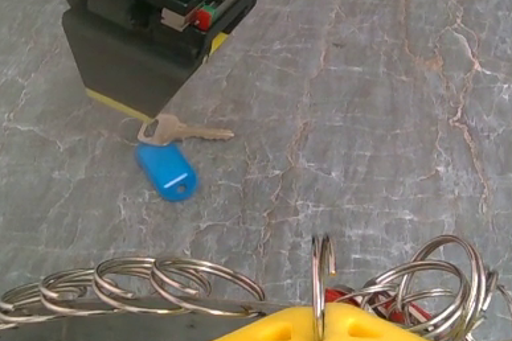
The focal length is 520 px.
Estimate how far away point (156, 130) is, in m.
0.301
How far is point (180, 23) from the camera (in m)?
0.193
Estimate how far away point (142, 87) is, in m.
0.230
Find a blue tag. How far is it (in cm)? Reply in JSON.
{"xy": [168, 171], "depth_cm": 28.3}
